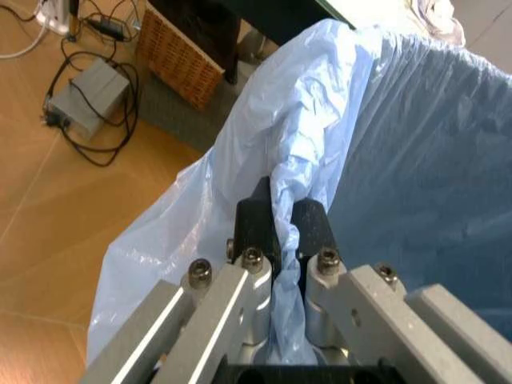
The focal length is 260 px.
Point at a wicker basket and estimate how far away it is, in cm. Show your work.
Position in the image: (177, 60)
Opposite edges: (157, 75), (189, 39)
Size in pixels = √((189 − 157)² + (75 − 39)²) = 48 px
Physical size ≈ 16.6 cm
Depth = focal length × physical size / size in pixels = 260 × 16.6 / 48 = 89.9 cm
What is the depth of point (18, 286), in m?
0.598
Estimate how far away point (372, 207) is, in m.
0.214
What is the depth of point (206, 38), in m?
1.026
